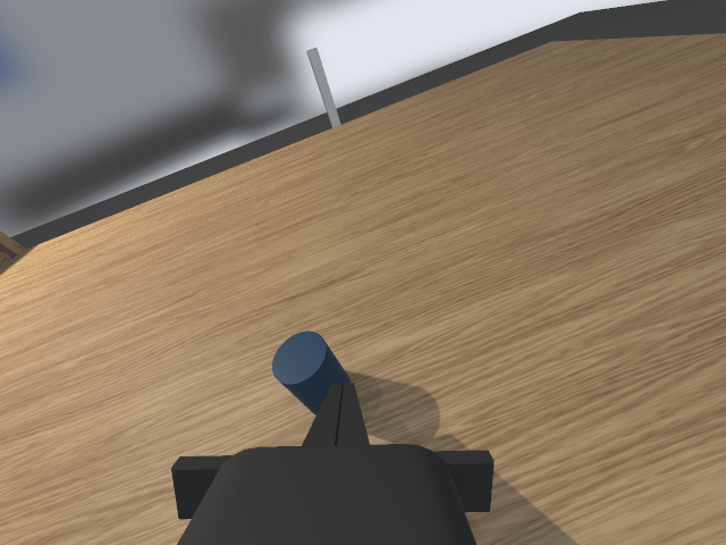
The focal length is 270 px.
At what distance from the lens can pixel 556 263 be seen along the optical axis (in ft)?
0.754

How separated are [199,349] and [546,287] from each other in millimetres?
323

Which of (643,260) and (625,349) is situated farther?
(643,260)

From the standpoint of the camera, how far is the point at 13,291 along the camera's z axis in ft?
1.801

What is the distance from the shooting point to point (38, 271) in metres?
0.591

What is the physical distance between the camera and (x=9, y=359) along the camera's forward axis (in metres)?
0.367

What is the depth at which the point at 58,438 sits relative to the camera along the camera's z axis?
0.246 m

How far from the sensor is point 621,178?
283 mm

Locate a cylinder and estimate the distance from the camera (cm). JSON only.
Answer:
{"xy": [307, 368], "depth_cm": 16.3}

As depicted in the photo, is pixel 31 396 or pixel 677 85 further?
pixel 677 85

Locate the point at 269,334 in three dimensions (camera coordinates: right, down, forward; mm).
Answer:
(-90, 60, 265)

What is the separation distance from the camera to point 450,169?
39.9cm

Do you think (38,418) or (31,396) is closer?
(38,418)

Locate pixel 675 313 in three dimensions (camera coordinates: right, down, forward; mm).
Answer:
(201, 27, 177)

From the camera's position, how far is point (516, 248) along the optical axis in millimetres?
255

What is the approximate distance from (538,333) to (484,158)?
29.4cm

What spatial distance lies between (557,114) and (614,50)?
0.331 metres

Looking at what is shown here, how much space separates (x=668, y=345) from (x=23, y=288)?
935 mm
